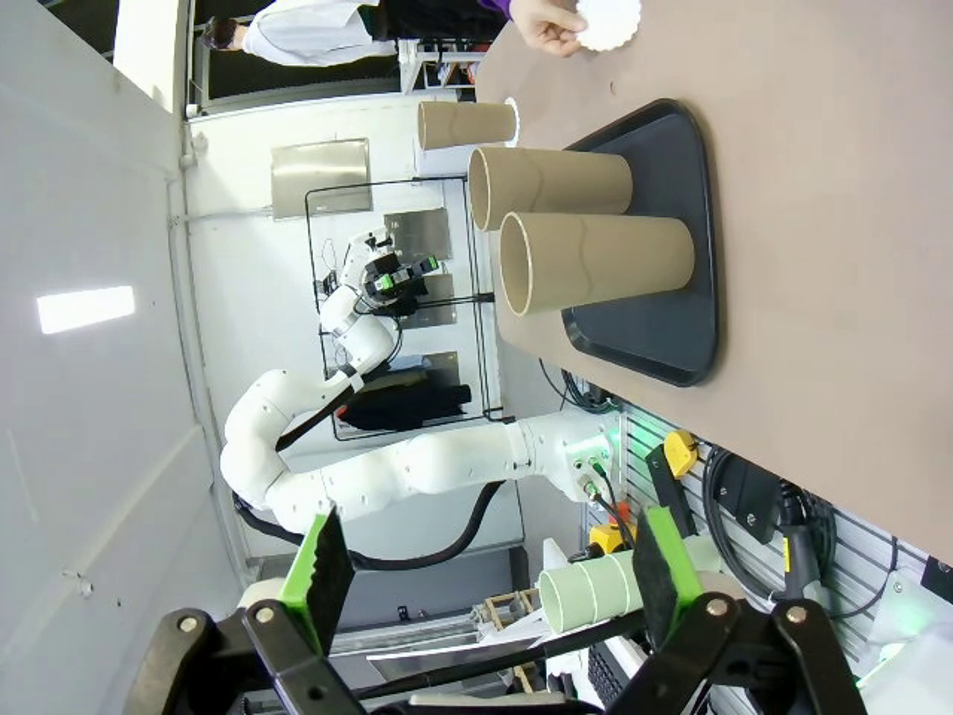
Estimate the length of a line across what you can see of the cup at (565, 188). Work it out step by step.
Physical span: about 17.1 cm
Endpoints: (469, 188), (632, 188)
Span in the image = 632 - 469 = 163 px
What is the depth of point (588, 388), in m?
1.00
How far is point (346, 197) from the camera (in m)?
4.06
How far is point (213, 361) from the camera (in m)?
4.04
